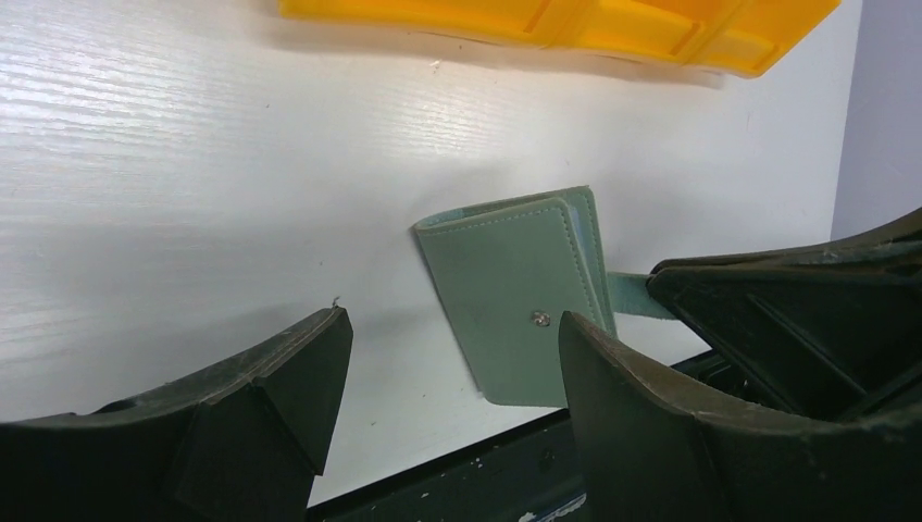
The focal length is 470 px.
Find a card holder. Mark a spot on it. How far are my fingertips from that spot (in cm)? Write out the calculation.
Where the fingertips would meet: pixel (452, 319), depth ≈ 14.9 cm
Card holder: pixel (515, 291), depth ≈ 20.8 cm
Ahead = object depth - fingertip depth = 20.8 - 14.9 = 5.9 cm
Right of the fingertips ≈ 2.6 cm
Down from the fingertips ≈ -0.5 cm
Total distance = √(ahead² + right² + down²) = √(5.9² + 2.6² + (-0.5)²) = 6.5 cm
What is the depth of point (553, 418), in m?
0.31
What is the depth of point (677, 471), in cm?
6.4
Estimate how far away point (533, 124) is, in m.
0.26
